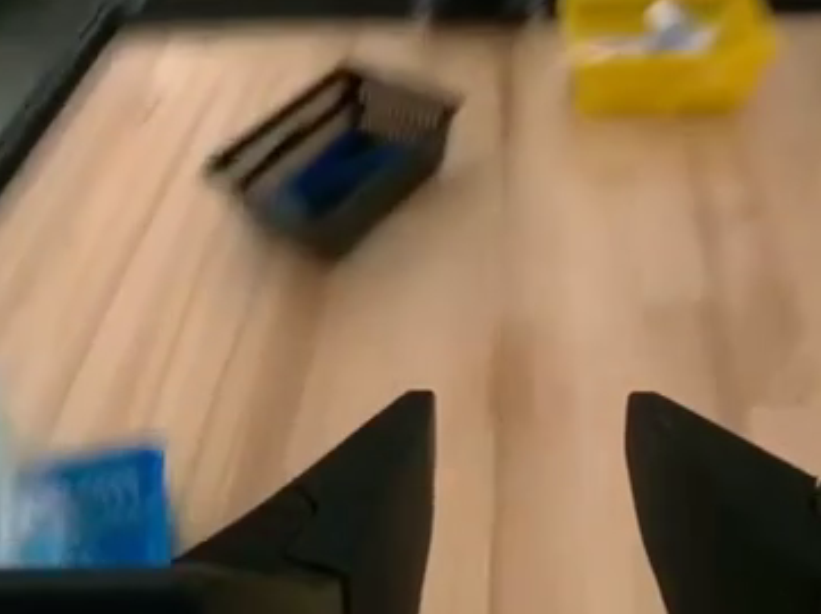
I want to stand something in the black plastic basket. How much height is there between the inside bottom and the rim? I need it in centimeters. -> 4.0
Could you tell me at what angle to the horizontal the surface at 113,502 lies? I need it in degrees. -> 35
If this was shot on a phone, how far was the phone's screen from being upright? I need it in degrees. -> 49
